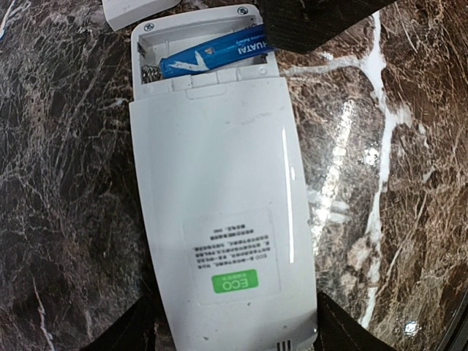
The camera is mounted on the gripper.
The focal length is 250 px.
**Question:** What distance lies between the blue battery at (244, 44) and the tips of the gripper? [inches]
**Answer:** 3.9

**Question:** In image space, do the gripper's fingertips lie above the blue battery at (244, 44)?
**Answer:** no

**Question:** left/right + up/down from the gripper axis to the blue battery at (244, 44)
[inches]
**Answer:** right by 0.1, up by 3.8

